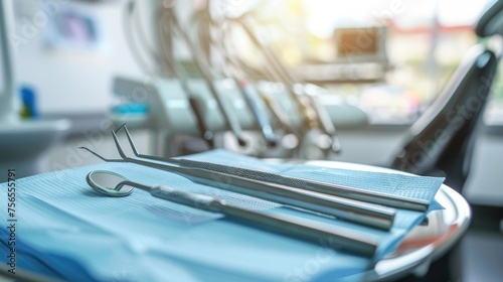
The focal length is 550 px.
**Tell which is farther away: the dental mirror or the metal handle near 275,222.**
the dental mirror

**What's the distance from my viewpoint to the dental tweezers near 274,192 in meters?**
0.226 metres

**what's the real distance the dental tweezers near 274,192 to the dental mirror near 109,183
Use meters.**
0.077 metres

